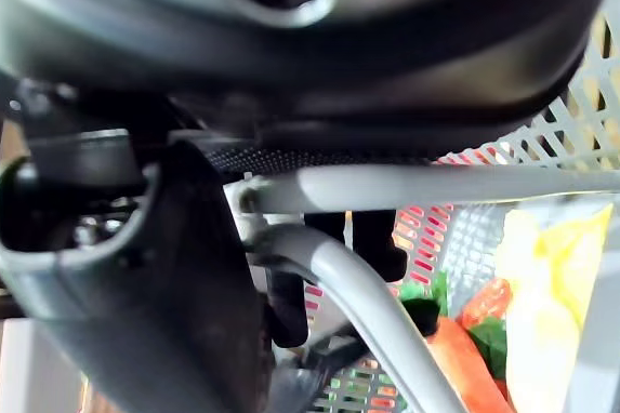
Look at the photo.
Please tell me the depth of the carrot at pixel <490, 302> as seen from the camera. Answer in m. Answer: approx. 0.310 meters
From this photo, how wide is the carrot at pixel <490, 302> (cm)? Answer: approx. 3.2 centimeters
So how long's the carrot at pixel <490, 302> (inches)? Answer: approx. 2.4 inches
